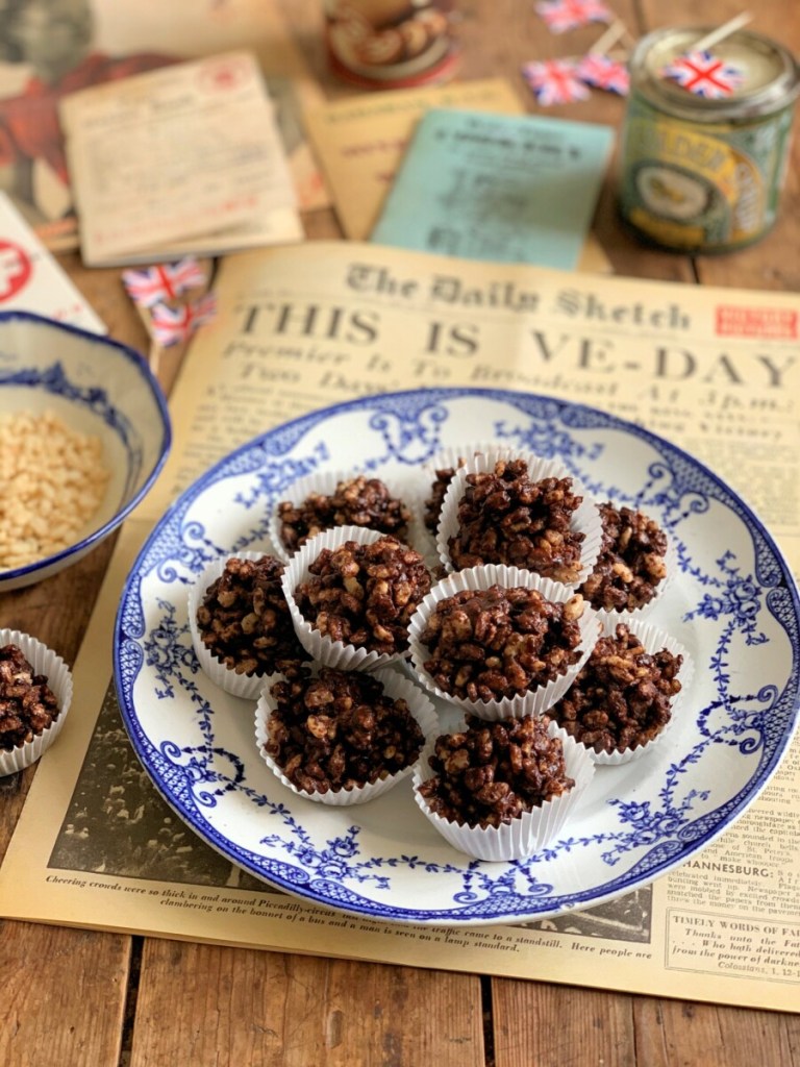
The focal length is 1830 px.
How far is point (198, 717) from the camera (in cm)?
64.2
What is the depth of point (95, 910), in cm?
61.8
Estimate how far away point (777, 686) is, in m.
0.64
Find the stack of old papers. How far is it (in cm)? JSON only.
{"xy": [179, 165], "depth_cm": 88.6}
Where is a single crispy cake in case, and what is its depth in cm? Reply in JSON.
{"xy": [340, 730], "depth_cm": 61.9}
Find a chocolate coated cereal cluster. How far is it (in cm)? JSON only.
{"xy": [499, 640], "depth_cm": 60.9}
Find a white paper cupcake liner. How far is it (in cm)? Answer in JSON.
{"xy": [508, 582], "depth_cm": 63.5}
